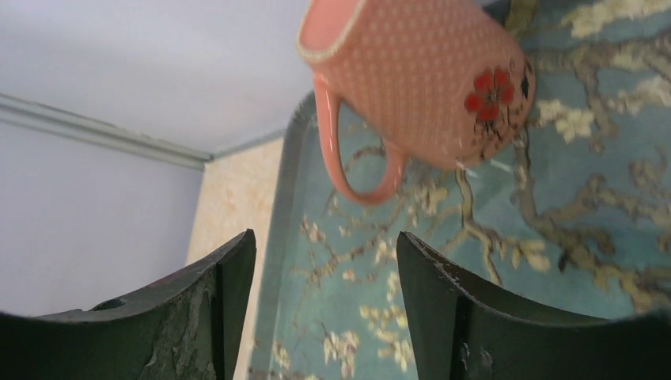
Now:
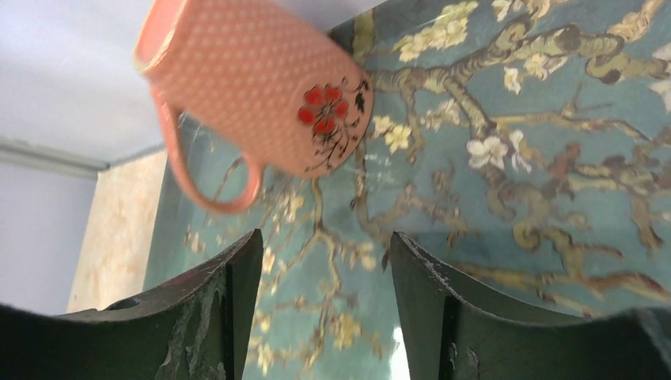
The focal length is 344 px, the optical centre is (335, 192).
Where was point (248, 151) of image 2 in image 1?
[396, 141]
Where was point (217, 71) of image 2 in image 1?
[394, 56]
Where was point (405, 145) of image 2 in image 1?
[586, 132]
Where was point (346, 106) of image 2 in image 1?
[512, 91]
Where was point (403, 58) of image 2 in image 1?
[576, 32]
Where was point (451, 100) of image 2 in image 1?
[656, 78]
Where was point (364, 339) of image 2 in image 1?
hidden
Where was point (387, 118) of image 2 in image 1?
[557, 102]
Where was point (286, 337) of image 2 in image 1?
hidden
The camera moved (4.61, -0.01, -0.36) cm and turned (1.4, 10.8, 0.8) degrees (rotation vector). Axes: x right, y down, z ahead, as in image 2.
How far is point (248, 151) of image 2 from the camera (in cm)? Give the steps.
In image 1: (396, 141)
Lens distortion: small
Without the rotation = (396, 141) rotated by (-1.4, -10.8, -0.8) degrees = (330, 150)
Disparity in x = 330 - 248 = 82 px
Pixels from centre = 330 - 335 = -5 px
Depth = (focal length * move right - pixels from centre * move ahead) / disparity = (344 * 4.61 - (-5) * (-0.36)) / 82 = (1585.84 - 1.8) / 82 = 1584.04 / 82 = 19.3 cm
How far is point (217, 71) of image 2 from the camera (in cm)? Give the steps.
In image 1: (394, 56)
Lens distortion: small
Without the rotation = (394, 56) rotated by (-1.4, -10.8, -0.8) degrees = (327, 67)
Disparity in x = 327 - 217 = 110 px
Pixels from centre = 327 - 335 = -8 px
Depth = (focal length * move right - pixels from centre * move ahead) / disparity = (344 * 4.61 - (-8) * (-0.36)) / 110 = (1585.84 - 2.88) / 110 = 1582.96 / 110 = 14.4 cm
